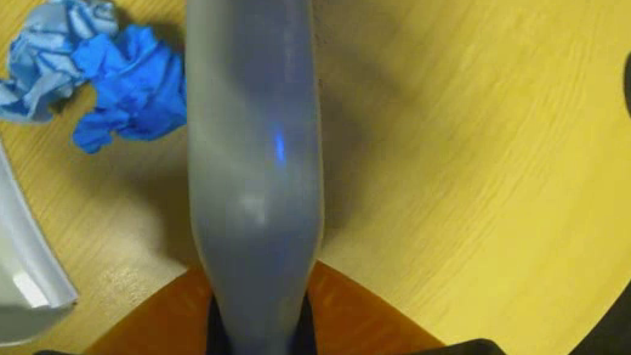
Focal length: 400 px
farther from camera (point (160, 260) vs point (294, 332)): point (160, 260)
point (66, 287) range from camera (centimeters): 15
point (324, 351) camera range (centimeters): 9
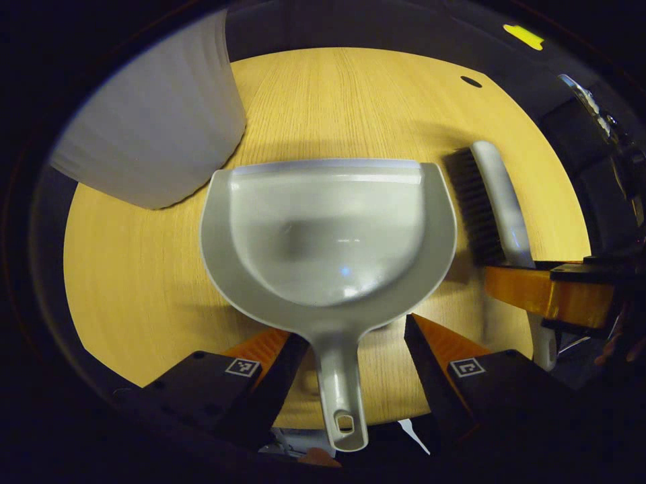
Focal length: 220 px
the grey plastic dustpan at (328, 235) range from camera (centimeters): 15
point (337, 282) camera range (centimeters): 14
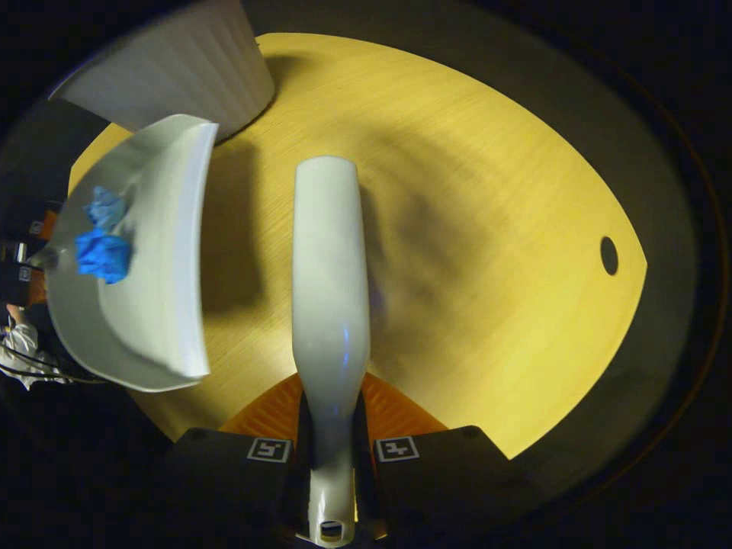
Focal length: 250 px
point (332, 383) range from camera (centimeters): 9
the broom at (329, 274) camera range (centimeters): 10
